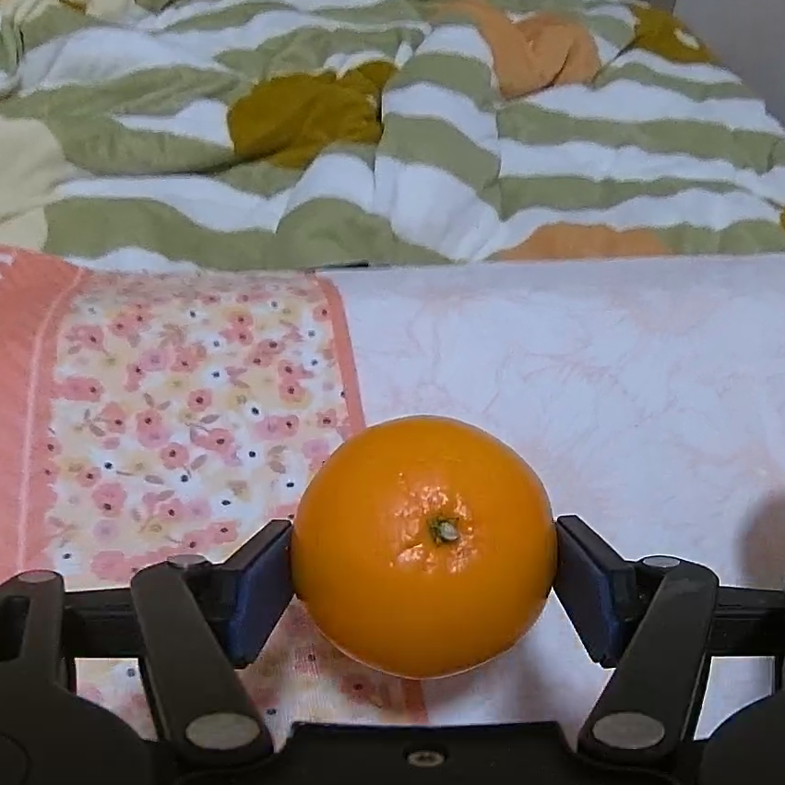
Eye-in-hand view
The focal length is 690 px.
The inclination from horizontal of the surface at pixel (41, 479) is 6°.
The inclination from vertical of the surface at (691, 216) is 73°.
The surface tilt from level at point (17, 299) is 24°.
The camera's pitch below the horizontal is 52°.
